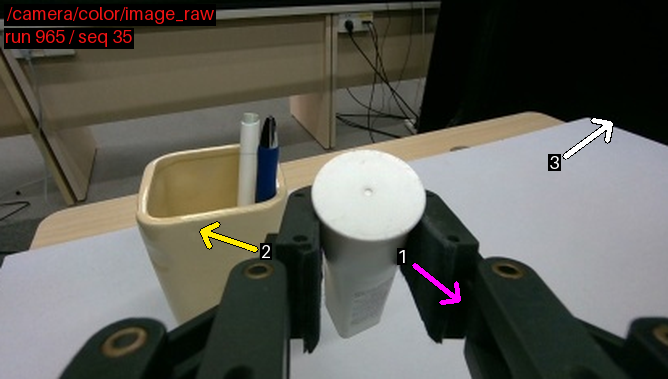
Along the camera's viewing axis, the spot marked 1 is 7.7 centimetres out.
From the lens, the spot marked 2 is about 18.7 centimetres away.
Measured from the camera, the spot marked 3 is 105.7 centimetres away.
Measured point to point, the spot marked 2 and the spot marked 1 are 14.7 centimetres apart.
